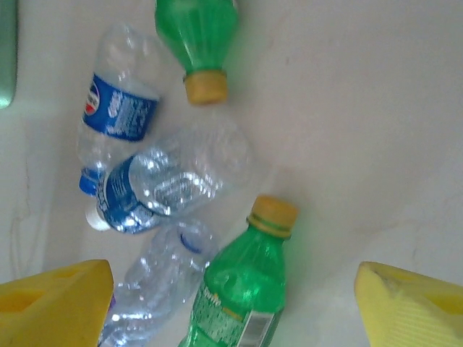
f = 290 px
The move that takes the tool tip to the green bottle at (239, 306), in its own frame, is 4 mm right, 77 mm down and 48 mm forward.
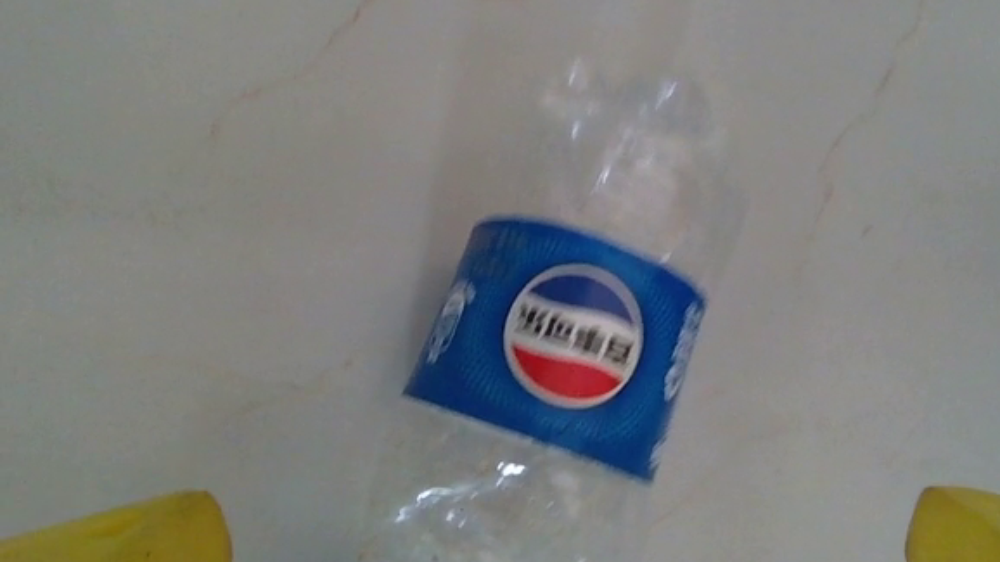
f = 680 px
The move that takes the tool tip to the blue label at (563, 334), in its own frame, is 0 mm left, 7 mm up and 40 mm forward.
